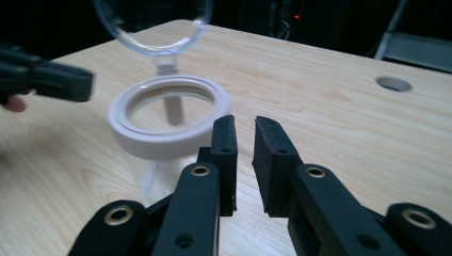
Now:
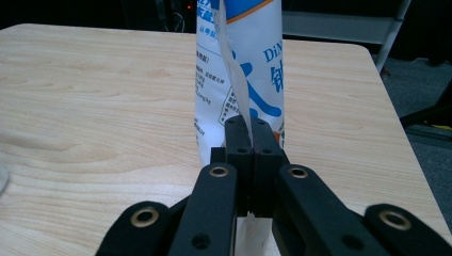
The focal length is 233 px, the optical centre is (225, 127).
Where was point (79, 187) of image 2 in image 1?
hidden
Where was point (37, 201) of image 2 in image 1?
[263, 213]
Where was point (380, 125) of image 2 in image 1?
out of view
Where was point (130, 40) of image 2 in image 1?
[288, 50]
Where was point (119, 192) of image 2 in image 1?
hidden
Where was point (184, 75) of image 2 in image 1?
[367, 103]
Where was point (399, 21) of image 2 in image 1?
out of view
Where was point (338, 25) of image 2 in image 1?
out of view
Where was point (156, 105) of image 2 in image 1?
[348, 133]
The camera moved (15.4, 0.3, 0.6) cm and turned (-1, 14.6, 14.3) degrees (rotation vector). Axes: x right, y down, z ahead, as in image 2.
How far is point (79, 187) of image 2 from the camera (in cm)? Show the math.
Same point in image 1: hidden, so can't triangulate
Depth by eye ~ 20.0 cm
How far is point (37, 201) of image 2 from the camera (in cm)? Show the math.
Same point in image 1: (263, 213)
Lens distortion: small
With the camera's turn undone = (263, 213) rotated by (1, -14.6, -14.3) degrees = (223, 202)
Parallax in x = 223 - 37 = 186 px
Pixels from centre = 223 - 225 = -2 px
Depth = (focal length * move right - pixels from centre * move ahead) / parallax = (233 * 15.4 - (-2) * 0.6) / 186 = (3588.2 - (-1.2)) / 186 = 3589.4 / 186 = 19.3 cm
